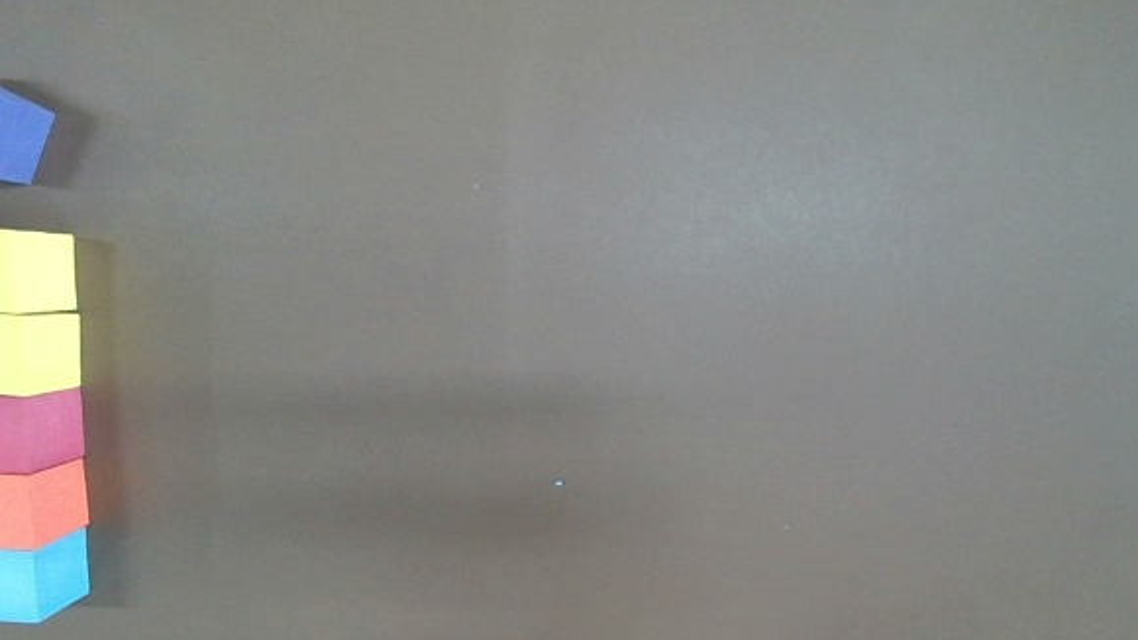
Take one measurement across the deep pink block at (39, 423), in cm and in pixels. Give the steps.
Physical size ≈ 5.7 cm
Edge pixels: (38, 395), (43, 467)
Size in pixels = √((43 − 38)² + (467 − 395)²) = 72 px
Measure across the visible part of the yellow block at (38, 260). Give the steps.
Physical size ≈ 5.9 cm
Edge pixels: (38, 232), (38, 311)
Size in pixels = 311 − 232 = 79 px
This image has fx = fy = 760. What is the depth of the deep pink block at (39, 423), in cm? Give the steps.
Distance from the camera = focal length × physical size ÷ size in pixels = 760 × 5.7 ÷ 72 = 60.2 cm
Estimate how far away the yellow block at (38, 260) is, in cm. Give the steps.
Distance from the camera = focal length × physical size ÷ size in pixels = 760 × 5.9 ÷ 79 = 56.8 cm
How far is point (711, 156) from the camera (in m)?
0.592
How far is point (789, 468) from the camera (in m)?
0.634
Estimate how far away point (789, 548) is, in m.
0.646
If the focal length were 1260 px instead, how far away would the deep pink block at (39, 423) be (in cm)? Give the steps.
Distance from the camera = focal length × physical size ÷ size in pixels = 1260 × 5.7 ÷ 72 = 99.8 cm
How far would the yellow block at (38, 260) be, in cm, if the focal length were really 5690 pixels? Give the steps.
Distance from the camera = focal length × physical size ÷ size in pixels = 5690 × 5.9 ÷ 79 = 424.9 cm
